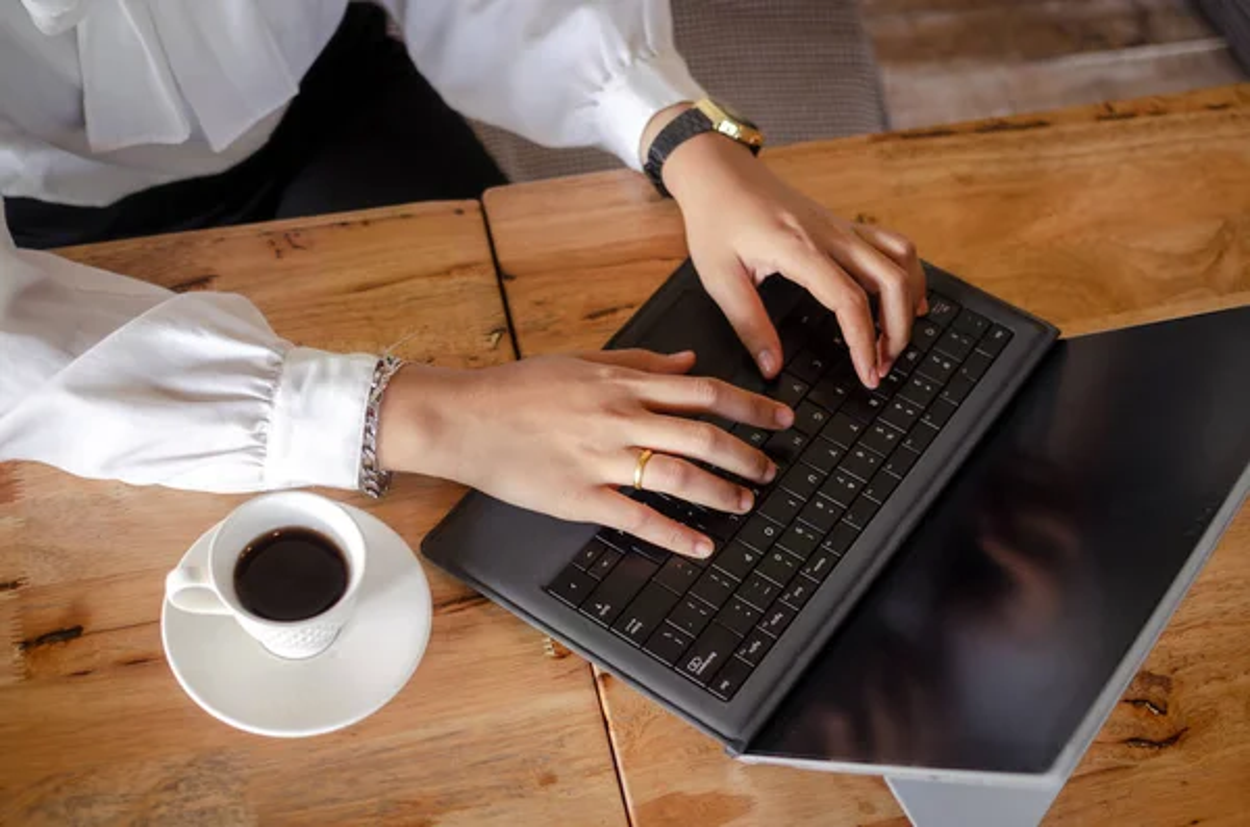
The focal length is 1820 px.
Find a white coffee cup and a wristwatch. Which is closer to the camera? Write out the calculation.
White coffee cup: pixel (232, 546), depth ≈ 84.9 cm
Wristwatch: pixel (696, 128), depth ≈ 106.7 cm
Depths: 84.9 < 106.7
Answer: white coffee cup
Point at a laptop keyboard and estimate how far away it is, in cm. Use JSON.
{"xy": [794, 505], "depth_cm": 91.1}
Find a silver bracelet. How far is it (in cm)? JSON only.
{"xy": [371, 421], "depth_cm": 92.4}
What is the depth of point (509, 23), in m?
1.115
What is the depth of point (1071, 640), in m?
0.859
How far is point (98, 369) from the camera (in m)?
0.905
